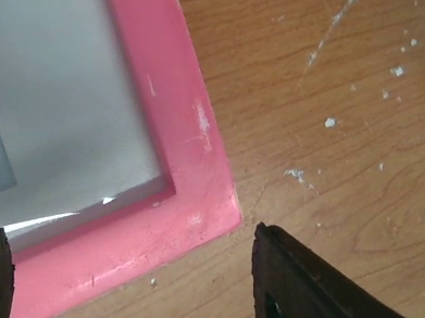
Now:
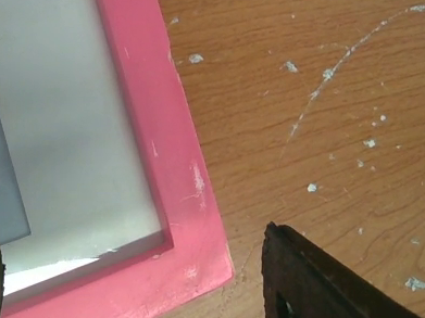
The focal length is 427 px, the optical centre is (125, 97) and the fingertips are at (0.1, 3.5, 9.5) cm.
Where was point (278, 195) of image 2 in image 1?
[292, 132]
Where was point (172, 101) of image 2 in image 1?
[171, 32]
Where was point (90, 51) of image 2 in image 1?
out of view
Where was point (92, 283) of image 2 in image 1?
[87, 235]
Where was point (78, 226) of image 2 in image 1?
[69, 174]
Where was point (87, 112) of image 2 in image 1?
[74, 48]
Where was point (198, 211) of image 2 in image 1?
[202, 154]
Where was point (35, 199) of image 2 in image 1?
[19, 146]
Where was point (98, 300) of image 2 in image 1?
[94, 252]
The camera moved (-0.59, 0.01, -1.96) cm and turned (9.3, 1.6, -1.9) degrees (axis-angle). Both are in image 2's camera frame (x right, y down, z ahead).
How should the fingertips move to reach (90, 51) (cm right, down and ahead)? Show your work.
Match in image 1: out of view, so can't triangulate
Depth by eye ~ 15.5 cm
Right of the camera = (x - centre x) * depth / focal length = (90 - 125) * 15.5 / 427 = -1.3 cm
Down from the camera = (y - centre y) * depth / focal length = (51 - 97) * 15.5 / 427 = -1.7 cm
From the fingertips = (right, down, depth) - fingertips = (-1.3, -1.7, 15.5) - (0.1, 3.5, 9.5) = (-1.4, -5.2, 6.0) cm
Would the fingertips close on that exact spot? no
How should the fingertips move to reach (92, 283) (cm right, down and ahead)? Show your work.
Match in image 1: (87, 235)
Lens distortion: small
With the camera's turn undone = (87, 235) rotated by (-9.3, -1.6, 1.9) degrees = (66, 315)
Disparity in y = 315 - 283 = 32 px
Pixels from centre = 315 - 97 = 218 px
Depth = (focal length * move down - pixels from centre * move ahead) / disparity = (427 * 0.01 - 218 * (-1.96)) / 32 = (4.27 - (-427.28)) / 32 = 431.55 / 32 = 13.5 cm
Right of the camera = (x - centre x) * depth / focal length = (92 - 125) * 13.5 / 427 = -1.0 cm
Down from the camera = (y - centre y) * depth / focal length = (283 - 97) * 13.5 / 427 = 5.9 cm
From the fingertips = (right, down, depth) - fingertips = (-1.0, 5.9, 13.5) - (0.1, 3.5, 9.5) = (-1.1, 2.4, 4.0) cm
Would the fingertips close on that exact spot? no
